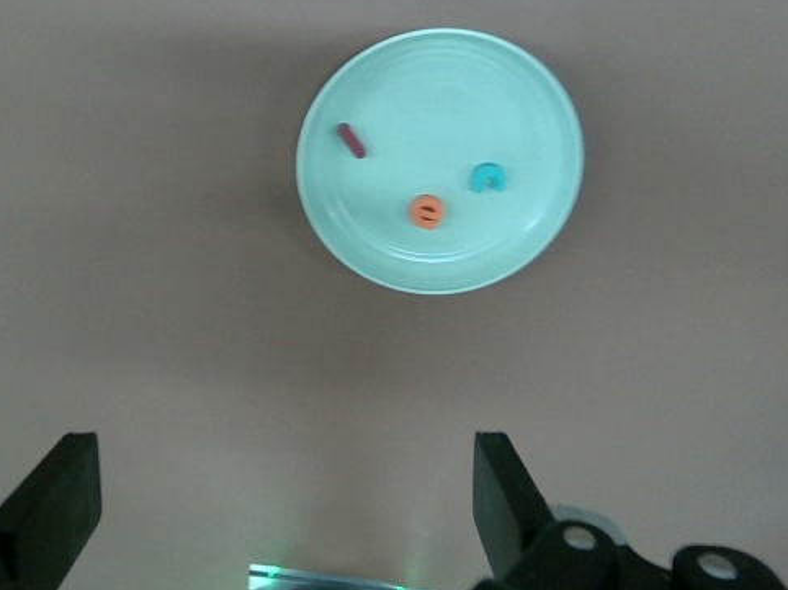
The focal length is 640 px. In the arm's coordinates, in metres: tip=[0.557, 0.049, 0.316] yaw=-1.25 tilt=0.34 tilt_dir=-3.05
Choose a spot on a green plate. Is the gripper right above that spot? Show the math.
Green plate: pixel (365, 257)
Going straight down, the gripper lands at: (348, 110)
Error right in the picture ≈ 0.013 m
Error up in the picture ≈ -0.111 m
Picture right, in the arm's axes = (cos(yaw), sin(yaw)) = (cos(-1.25), sin(-1.25)) = (0.315, -0.949)
Picture up, in the arm's axes = (-sin(yaw), cos(yaw)) = (0.949, 0.315)
Move = error right · picture right + error up · picture up = 0.013 · (0.315, -0.949) + (-0.111) · (0.949, 0.315) = (-0.101, -0.047) m
New position = tip + move = (0.557, 0.049) + (-0.101, -0.047) = (0.456, 0.002) m
Distance to move = √((-0.101)² + (-0.047)²) = 0.111 m
Lined up (within 0.02 m)? 0.111 ≥ 0.02, so no
